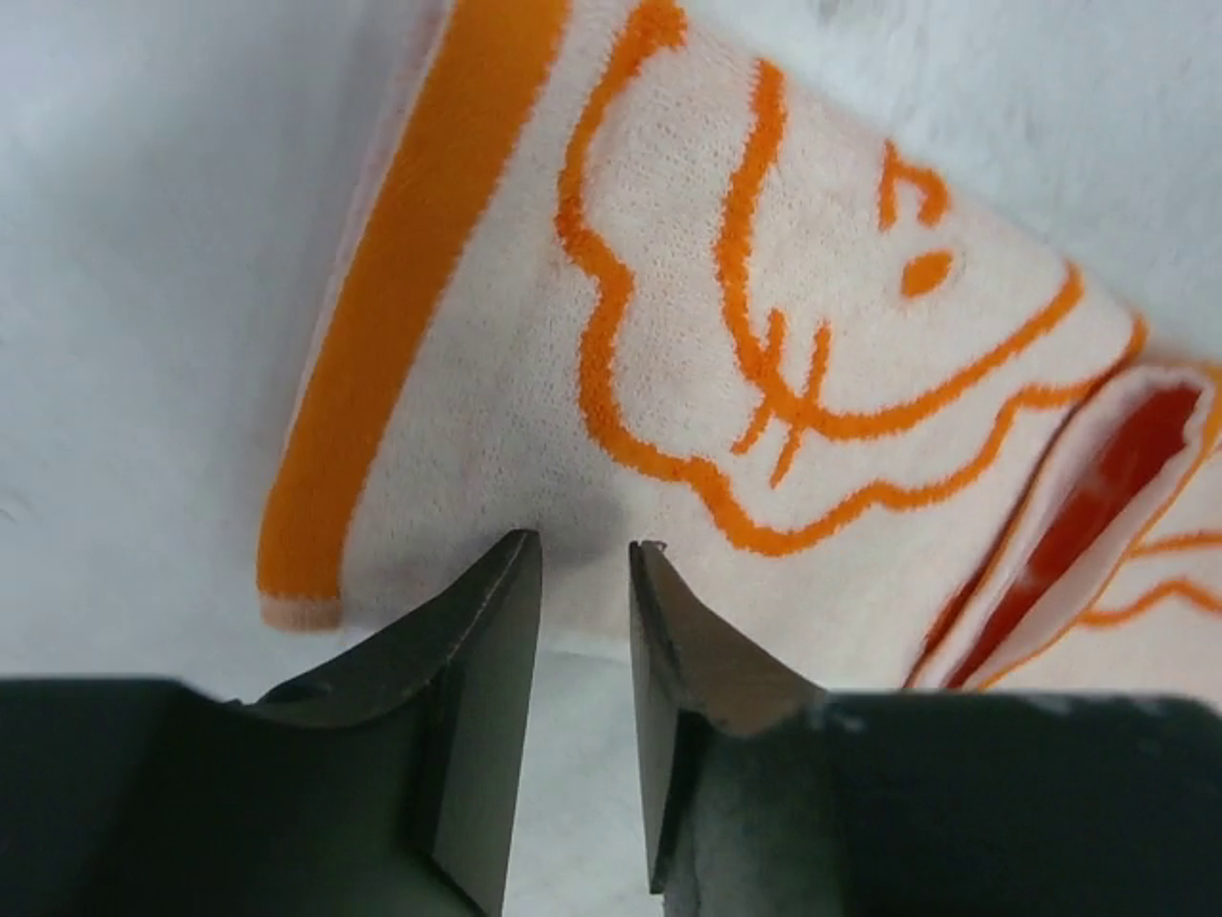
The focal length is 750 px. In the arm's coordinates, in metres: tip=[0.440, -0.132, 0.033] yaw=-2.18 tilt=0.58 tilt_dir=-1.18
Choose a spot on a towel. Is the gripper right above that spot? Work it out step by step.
Towel: pixel (646, 297)
Spot straight below the gripper: (573, 539)
Gap right in the image ≈ 0.014 m
Gap up in the image ≈ 0.049 m
Image right, in the arm's axes = (cos(yaw), sin(yaw)) = (cos(-2.18), sin(-2.18)) = (-0.572, -0.820)
Image up, in the arm's axes = (-sin(yaw), cos(yaw)) = (0.820, -0.572)
Move = gap right × image right + gap up × image up = 0.014 × (-0.572, -0.820) + 0.049 × (0.820, -0.572) = (0.032, -0.040) m
New position = tip + move = (0.440, -0.132) + (0.032, -0.040) = (0.472, -0.172) m
Distance to move = √(0.032² + (-0.040)²) = 0.051 m
Lined up (within 0.02 m)? 0.051 ≥ 0.02, so no
